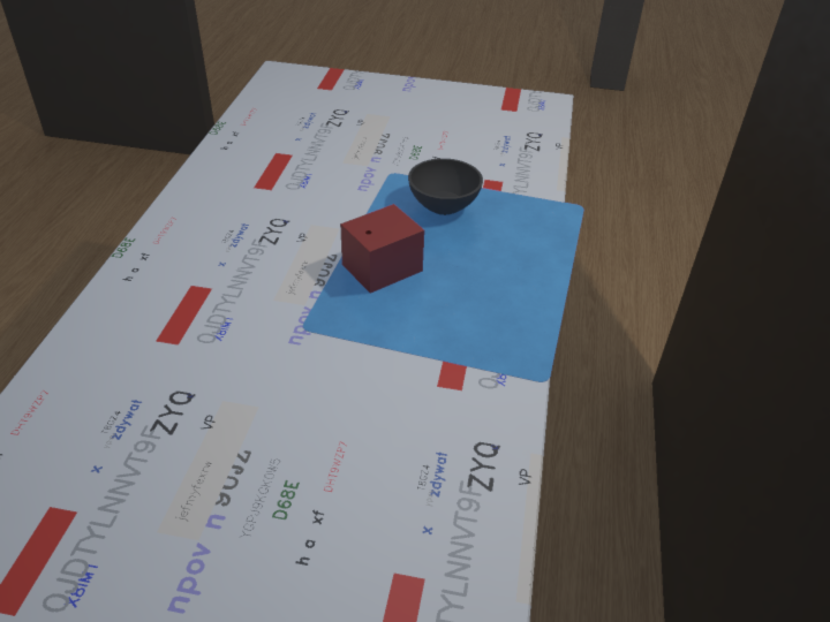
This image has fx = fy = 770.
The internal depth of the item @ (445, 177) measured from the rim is 4 cm.
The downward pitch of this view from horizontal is 42 degrees.
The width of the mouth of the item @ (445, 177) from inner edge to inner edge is 9 cm.
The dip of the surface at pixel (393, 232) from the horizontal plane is 0 degrees.
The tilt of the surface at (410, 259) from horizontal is 90 degrees.
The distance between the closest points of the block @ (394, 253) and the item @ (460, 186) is 6 cm.
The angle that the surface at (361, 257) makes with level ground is 90 degrees.
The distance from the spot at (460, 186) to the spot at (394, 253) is 21 cm.
